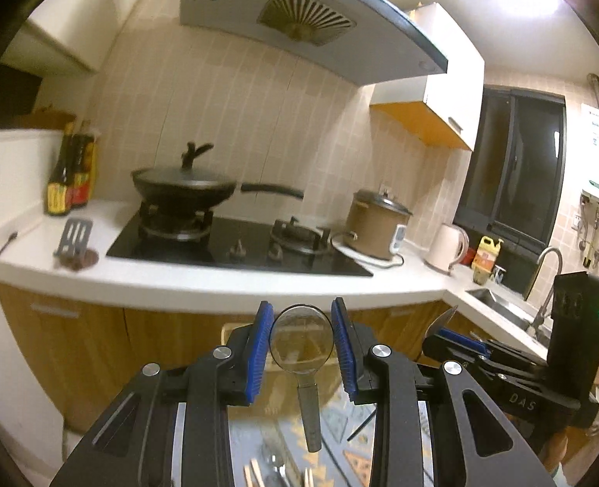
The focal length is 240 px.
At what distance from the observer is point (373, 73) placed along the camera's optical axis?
0.798 metres

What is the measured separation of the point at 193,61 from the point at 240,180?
547 millimetres

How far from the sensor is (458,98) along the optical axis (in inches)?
32.39

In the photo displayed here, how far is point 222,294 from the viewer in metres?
0.416

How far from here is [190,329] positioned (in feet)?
1.419

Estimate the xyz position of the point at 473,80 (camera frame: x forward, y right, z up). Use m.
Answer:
(0.835, 0.973, 0.927)

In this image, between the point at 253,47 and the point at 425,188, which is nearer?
the point at 253,47

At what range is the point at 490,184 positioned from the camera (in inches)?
47.99

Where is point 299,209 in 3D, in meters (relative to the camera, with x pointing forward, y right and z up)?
(1.094, -0.002, 0.156)

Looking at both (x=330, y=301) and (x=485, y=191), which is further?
(x=485, y=191)

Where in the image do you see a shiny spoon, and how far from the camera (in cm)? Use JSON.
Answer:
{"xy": [302, 336], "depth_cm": 11.9}

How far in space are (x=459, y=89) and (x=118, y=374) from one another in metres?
1.706

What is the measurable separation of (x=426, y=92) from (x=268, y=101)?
65.7 cm

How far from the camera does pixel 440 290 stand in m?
0.798

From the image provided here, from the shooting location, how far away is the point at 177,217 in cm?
60.0

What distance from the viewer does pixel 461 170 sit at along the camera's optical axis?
1228 mm

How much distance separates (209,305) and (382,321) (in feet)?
1.816

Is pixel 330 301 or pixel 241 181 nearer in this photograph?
pixel 330 301
